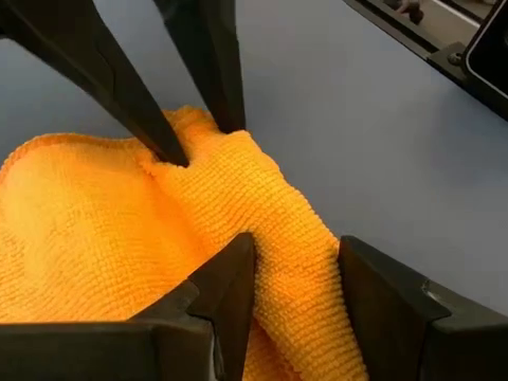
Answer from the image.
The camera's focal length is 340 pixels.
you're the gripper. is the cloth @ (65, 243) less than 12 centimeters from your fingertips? yes
